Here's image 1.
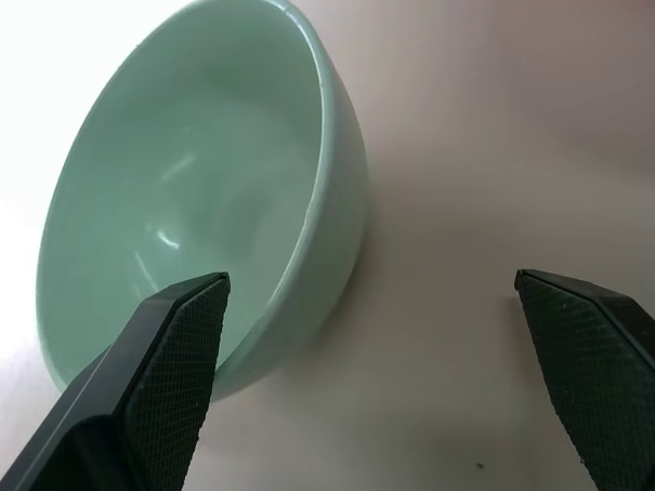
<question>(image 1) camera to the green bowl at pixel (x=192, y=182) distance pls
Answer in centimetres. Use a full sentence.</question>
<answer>Seen from the camera, the green bowl at pixel (x=192, y=182) lies at a depth of 17.5 cm.</answer>
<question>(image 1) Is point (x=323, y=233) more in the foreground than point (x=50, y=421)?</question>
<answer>No.</answer>
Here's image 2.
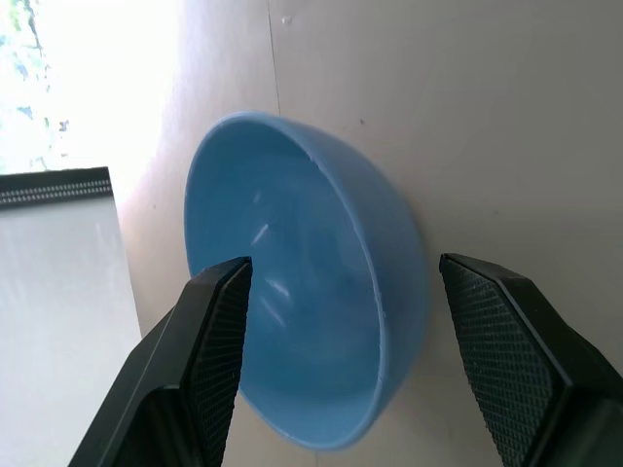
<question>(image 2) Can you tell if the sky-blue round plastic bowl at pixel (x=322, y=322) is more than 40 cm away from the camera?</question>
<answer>No.</answer>
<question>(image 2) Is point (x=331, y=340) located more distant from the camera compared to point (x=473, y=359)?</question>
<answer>Yes.</answer>
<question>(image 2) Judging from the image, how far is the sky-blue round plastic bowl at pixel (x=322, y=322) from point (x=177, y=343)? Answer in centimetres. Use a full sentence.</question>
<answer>distance from the sky-blue round plastic bowl at pixel (x=322, y=322) to point (x=177, y=343) is roughly 11.8 cm</answer>
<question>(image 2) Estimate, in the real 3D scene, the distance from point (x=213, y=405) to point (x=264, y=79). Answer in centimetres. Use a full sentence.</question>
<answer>The real-world distance between point (x=213, y=405) and point (x=264, y=79) is approximately 19.0 cm.</answer>
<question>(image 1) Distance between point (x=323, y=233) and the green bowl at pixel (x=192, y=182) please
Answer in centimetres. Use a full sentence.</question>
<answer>As the crow flies, point (x=323, y=233) to the green bowl at pixel (x=192, y=182) is 10.3 cm.</answer>
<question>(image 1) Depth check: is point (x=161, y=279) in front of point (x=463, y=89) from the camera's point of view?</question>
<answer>No.</answer>
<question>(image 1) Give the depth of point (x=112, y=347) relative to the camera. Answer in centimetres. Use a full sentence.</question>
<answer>Point (x=112, y=347) has a depth from the camera of 6.7 cm.</answer>
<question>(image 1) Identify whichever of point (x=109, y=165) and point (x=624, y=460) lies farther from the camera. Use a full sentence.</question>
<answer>Ranking point (x=109, y=165) and point (x=624, y=460) by depth, the farther comes out as point (x=109, y=165).</answer>
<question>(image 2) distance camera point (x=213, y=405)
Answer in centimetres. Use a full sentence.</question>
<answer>As far as I can tell, point (x=213, y=405) is 7.0 cm from the camera.</answer>
